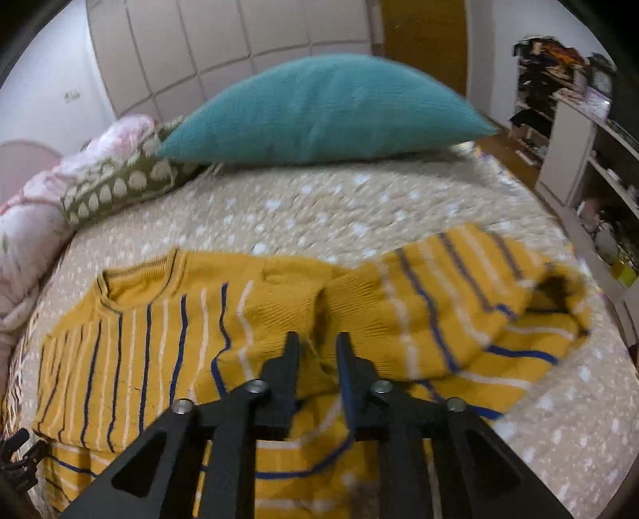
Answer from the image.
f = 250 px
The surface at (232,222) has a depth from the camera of 26 cm.
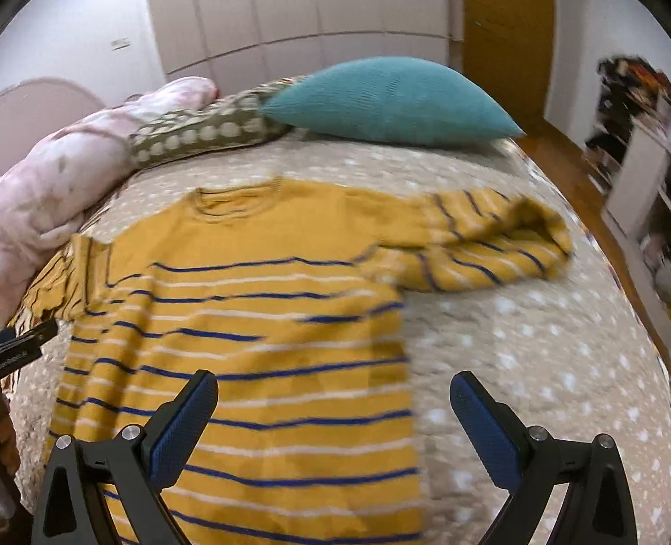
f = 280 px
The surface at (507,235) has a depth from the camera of 25 cm.
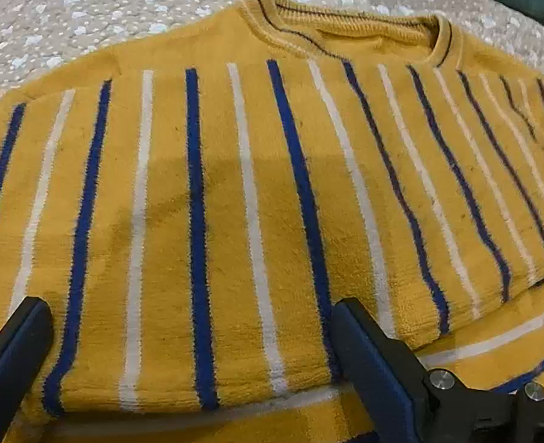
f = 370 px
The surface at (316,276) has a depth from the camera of 12 cm.
